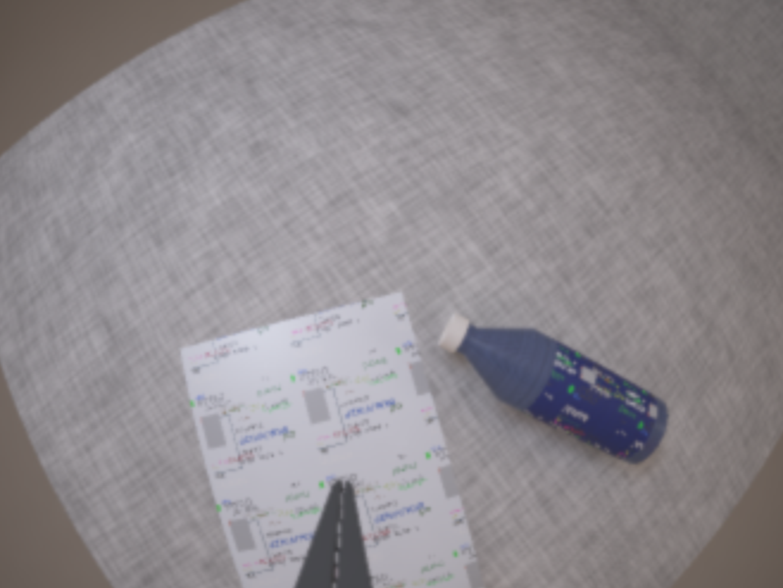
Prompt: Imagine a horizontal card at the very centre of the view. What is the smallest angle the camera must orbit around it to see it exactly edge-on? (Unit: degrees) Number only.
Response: 73

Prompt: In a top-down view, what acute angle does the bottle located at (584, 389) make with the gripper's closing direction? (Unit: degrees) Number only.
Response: 25

